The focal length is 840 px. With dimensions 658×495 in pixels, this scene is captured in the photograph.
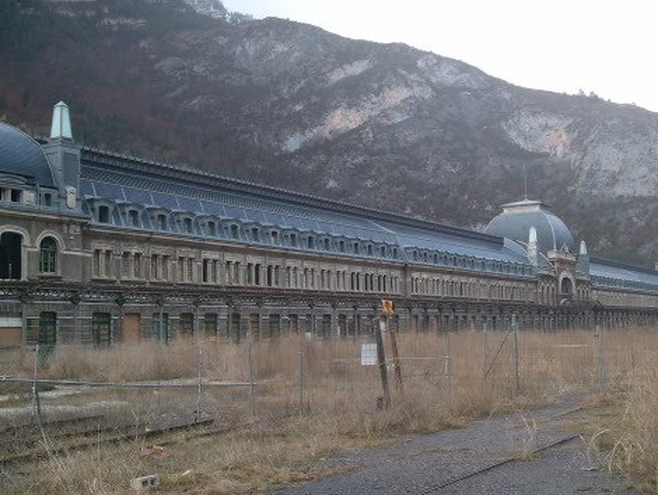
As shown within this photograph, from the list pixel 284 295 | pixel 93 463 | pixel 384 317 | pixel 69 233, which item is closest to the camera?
pixel 93 463

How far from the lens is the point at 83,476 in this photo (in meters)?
12.9

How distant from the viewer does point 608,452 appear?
1491 cm

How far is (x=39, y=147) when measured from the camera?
161ft

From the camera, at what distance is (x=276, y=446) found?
16821 mm

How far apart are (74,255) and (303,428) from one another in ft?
105

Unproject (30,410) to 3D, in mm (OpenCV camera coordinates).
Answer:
(-7747, 4213, 22073)

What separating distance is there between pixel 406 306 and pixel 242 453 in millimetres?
57478

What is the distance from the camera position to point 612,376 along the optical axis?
3227 centimetres

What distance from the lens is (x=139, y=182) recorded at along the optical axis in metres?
57.5

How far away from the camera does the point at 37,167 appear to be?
4768 cm

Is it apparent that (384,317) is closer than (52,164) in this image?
Yes

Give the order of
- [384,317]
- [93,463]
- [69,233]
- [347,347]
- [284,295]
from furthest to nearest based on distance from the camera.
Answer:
[284,295] > [69,233] > [347,347] > [384,317] > [93,463]

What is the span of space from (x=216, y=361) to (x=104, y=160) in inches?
1079

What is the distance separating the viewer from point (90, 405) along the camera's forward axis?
77.5ft

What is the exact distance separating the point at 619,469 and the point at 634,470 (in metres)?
0.33

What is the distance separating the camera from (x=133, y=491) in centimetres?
1228

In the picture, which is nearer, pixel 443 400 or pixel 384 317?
pixel 443 400

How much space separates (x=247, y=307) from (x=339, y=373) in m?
27.0

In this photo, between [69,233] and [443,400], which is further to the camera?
[69,233]

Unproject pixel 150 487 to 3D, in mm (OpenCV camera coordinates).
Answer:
(-2697, 3621, 12821)

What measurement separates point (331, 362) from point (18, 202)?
22947mm

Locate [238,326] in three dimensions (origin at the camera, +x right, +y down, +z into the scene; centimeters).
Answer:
(-603, 525, 5648)
